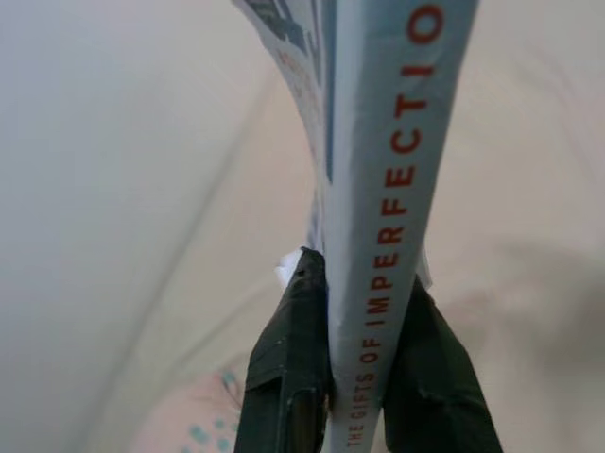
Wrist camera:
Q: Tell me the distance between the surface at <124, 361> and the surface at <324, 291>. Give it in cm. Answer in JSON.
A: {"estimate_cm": 85.6}
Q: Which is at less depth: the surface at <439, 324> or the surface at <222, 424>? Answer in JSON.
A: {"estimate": "surface at <439, 324>"}
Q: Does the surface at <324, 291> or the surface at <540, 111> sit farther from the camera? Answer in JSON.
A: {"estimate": "surface at <540, 111>"}
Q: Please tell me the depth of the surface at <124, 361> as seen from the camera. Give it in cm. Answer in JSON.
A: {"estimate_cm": 80.0}
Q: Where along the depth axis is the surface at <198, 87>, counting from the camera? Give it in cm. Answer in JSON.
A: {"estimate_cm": 82.8}
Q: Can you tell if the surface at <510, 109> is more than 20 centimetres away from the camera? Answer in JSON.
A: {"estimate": true}
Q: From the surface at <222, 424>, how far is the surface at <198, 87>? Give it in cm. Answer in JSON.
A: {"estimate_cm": 66.9}
